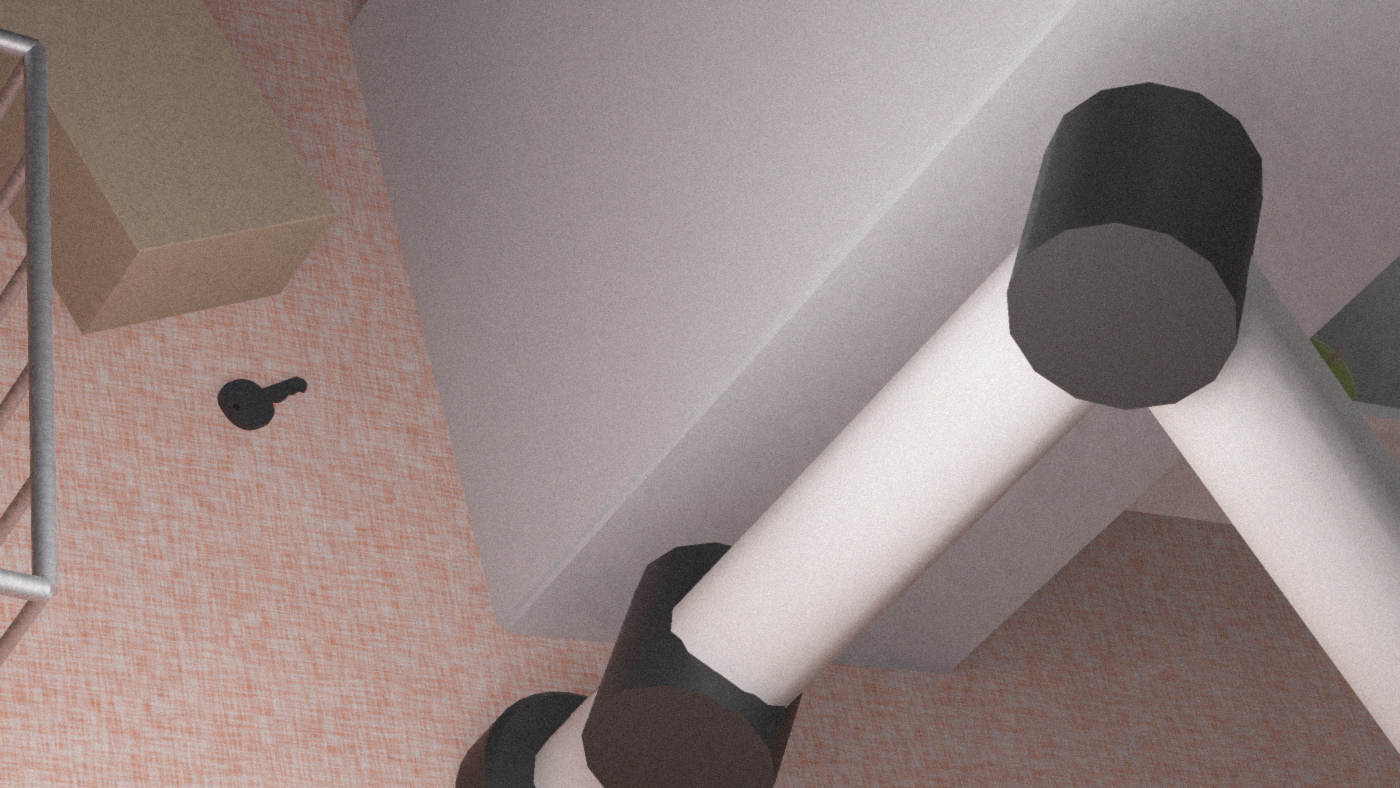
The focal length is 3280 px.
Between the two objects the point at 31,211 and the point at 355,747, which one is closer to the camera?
the point at 31,211

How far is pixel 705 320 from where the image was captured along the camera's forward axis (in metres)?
1.420

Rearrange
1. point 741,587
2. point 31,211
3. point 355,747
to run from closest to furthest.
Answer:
point 31,211 → point 741,587 → point 355,747

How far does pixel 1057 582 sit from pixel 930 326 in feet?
1.312

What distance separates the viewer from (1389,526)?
3.991 ft

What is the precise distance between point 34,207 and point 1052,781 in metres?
0.666

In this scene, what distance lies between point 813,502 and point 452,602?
287 millimetres

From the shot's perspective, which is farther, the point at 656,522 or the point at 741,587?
the point at 656,522

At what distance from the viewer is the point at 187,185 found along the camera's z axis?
1.501 meters

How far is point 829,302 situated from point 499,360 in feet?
0.790

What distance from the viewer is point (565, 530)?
4.896 ft

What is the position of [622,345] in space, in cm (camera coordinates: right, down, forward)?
(-3.5, -2.2, 147.2)

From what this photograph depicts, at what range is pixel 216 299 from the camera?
1.549 metres

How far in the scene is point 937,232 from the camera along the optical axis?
1.349 meters

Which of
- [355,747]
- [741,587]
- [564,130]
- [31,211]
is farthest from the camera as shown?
[564,130]

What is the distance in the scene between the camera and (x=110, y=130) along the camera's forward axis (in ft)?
4.907

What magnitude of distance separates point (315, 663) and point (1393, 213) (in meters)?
0.513

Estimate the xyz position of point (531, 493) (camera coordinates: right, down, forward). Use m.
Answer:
(-0.078, 0.046, 1.521)

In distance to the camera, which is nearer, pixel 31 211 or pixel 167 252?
pixel 31 211

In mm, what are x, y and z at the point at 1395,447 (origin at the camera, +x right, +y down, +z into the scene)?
(345, 27, 1628)

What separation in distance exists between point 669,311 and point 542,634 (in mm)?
188

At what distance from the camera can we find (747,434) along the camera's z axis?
4.727ft

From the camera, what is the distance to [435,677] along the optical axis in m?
1.491
